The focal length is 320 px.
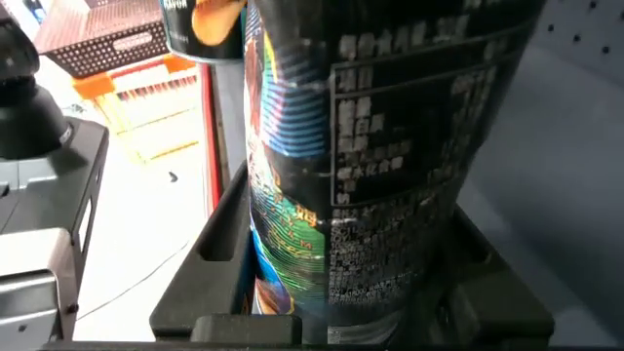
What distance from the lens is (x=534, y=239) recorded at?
0.579ft

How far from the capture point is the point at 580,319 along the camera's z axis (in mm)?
148

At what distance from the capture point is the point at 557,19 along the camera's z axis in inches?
9.50

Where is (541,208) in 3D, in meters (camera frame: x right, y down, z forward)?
(0.136, 0.020, 0.186)

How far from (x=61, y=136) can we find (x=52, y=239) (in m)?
0.164

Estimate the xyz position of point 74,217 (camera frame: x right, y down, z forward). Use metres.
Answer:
(-0.267, 0.050, 0.361)

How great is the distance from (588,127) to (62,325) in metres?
0.455

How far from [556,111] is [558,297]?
0.132 metres

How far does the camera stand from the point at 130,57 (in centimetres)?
66.8

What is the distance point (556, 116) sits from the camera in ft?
0.718

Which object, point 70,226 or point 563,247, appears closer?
point 563,247

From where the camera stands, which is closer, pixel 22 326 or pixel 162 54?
pixel 22 326

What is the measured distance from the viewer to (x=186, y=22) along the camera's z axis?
18.4 cm

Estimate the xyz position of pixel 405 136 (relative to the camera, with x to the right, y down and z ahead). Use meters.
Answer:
(0.016, -0.006, 0.055)

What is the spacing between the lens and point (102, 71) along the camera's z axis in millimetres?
670

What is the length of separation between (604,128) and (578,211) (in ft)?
0.219

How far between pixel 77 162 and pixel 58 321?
0.687 feet

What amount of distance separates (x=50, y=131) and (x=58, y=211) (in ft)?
0.377

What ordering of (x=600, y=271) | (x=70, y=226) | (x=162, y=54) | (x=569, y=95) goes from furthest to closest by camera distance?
(x=162, y=54), (x=70, y=226), (x=569, y=95), (x=600, y=271)

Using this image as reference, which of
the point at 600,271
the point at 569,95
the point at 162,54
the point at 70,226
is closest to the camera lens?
the point at 600,271

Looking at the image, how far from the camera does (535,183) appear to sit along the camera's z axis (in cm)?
19.6

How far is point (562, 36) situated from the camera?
241 millimetres
